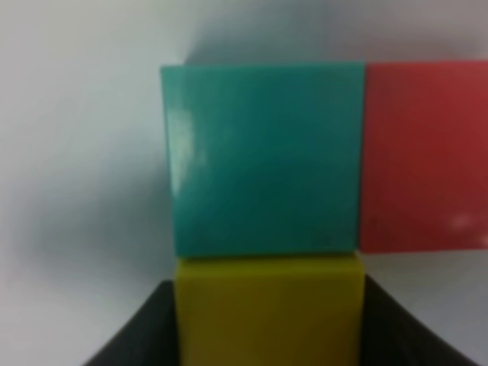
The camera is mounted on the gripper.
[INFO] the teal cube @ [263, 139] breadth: 0.042 meters
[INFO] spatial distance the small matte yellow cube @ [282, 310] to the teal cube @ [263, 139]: 0.039 meters
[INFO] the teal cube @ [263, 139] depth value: 0.099 meters
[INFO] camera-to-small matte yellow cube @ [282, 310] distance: 0.105 meters
